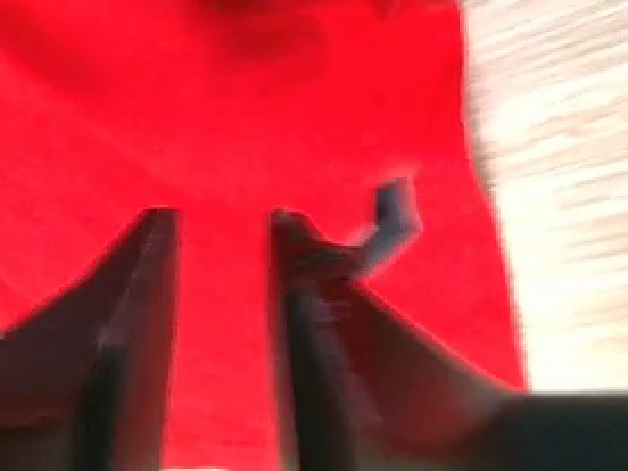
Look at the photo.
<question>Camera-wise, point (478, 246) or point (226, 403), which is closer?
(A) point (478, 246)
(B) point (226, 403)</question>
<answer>A</answer>
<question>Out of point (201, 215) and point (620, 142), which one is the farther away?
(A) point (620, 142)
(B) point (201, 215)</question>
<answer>B</answer>
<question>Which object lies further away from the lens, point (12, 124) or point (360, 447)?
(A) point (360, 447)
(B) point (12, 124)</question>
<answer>B</answer>
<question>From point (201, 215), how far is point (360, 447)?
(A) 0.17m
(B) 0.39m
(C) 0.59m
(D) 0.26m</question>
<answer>A</answer>
